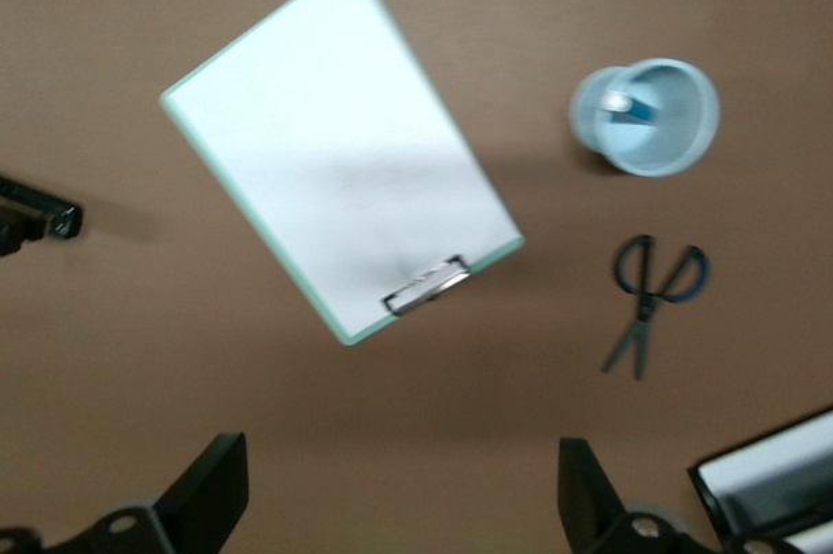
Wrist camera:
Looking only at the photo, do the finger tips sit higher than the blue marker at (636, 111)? No
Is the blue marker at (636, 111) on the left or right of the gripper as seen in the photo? Right
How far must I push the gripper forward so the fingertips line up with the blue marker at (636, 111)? 32.3cm
